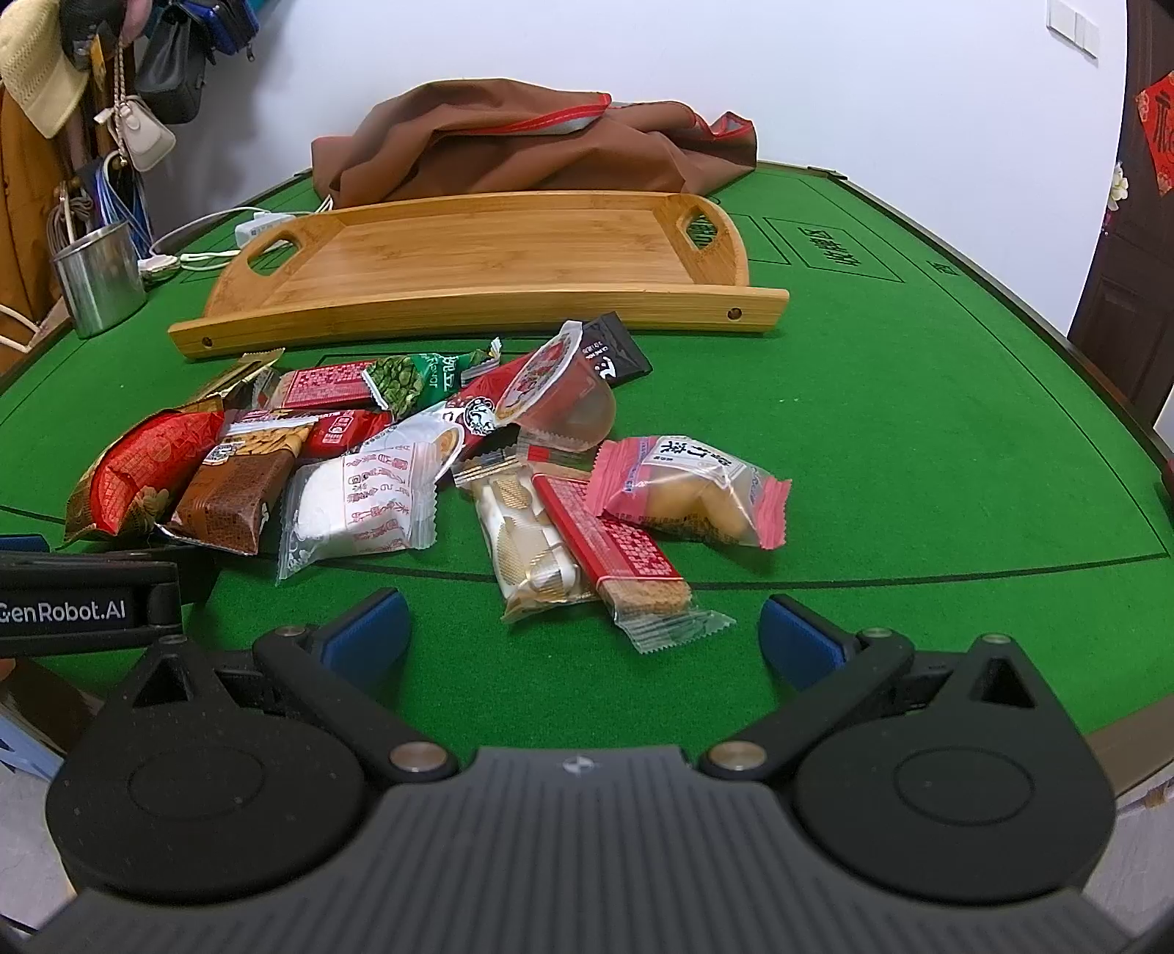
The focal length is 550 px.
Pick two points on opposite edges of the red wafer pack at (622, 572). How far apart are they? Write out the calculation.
Physical size ≈ 7.0 cm
Opposite edges: (532, 481), (690, 640)
Apparent size = √((690 − 532)² + (640 − 481)²) = 224 px
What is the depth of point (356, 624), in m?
0.11
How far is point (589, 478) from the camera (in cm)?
18.9
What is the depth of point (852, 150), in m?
0.80
